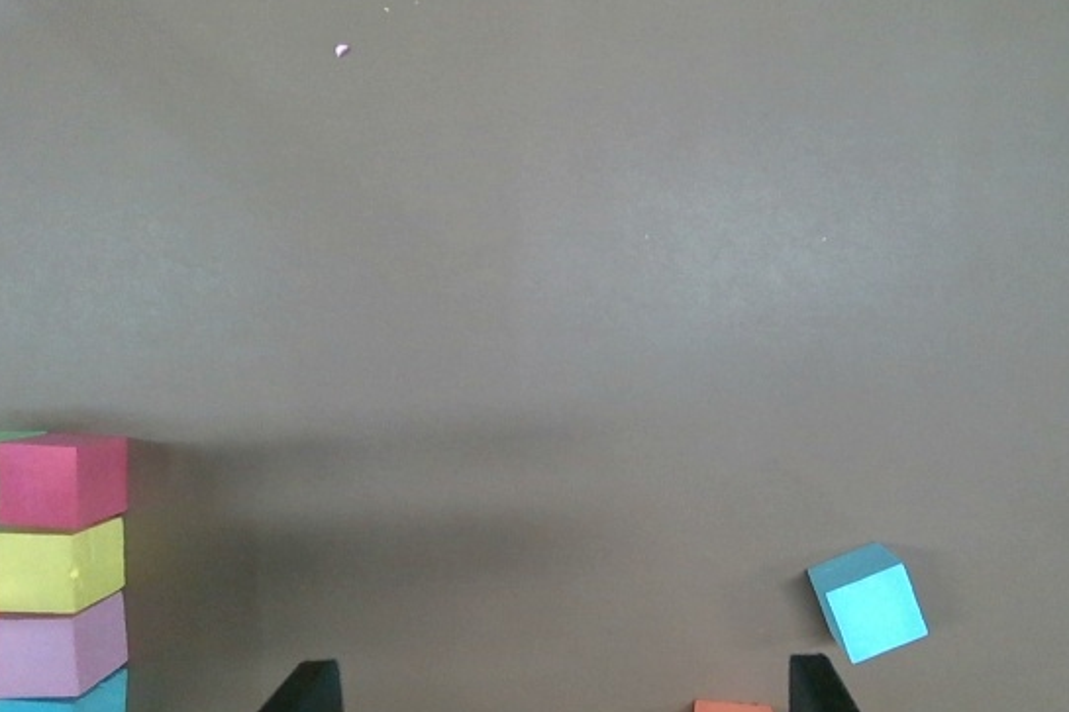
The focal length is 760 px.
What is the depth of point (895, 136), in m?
0.580
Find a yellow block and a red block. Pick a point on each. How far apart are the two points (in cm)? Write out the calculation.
Yellow block: at (36, 571), depth ~ 54.7 cm
Red block: at (57, 479), depth ~ 54.1 cm
Gap across the image ~ 7.1 cm
Depth gap = 54.7 - 54.1 = 0.6 cm
Straight-line distance = sqrt(gap across the image**2 + depth gap**2) = sqrt(7.1**2 + 0.6**2) = 7.1 cm
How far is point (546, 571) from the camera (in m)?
0.608
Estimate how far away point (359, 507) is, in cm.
60.3
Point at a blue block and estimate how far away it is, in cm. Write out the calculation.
Location: (864, 591)
Opposite edges: (849, 554), (888, 650)
Size in the image = sqrt((888 - 849)**2 + (650 - 554)**2) = 104 px
Actual size ~ 7.5 cm
Distance from the camera = focal length * actual size / size in the image = 760 * 7.5 / 104 = 54.8 cm
